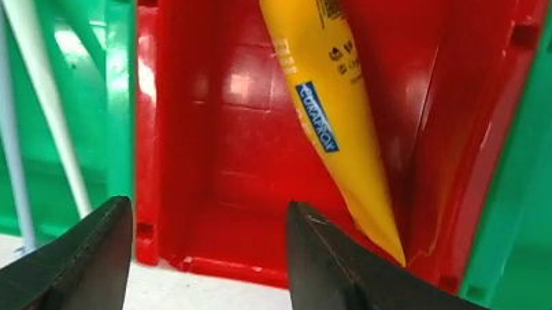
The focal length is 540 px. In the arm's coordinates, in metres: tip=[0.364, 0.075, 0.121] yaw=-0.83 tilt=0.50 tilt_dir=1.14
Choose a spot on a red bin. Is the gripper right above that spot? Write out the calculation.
Red bin: pixel (207, 78)
Spot straight below the gripper: (261, 88)
Offset right in the image ≈ -0.024 m
Offset up in the image ≈ 0.007 m
Image right, in the arm's axes = (cos(yaw), sin(yaw)) = (cos(-0.83), sin(-0.83)) = (0.675, -0.738)
Image up, in the arm's axes = (-sin(yaw), cos(yaw)) = (0.738, 0.675)
Move = offset right × image right + offset up × image up = -0.024 × (0.675, -0.738) + 0.007 × (0.738, 0.675) = (-0.011, 0.022) m
New position = tip + move = (0.364, 0.075) + (-0.011, 0.022) = (0.353, 0.097) m
Length of the move = √((-0.011)² + 0.022²) = 0.025 m
Lined up (within 0.02 m)? 0.025 ≥ 0.02, so no
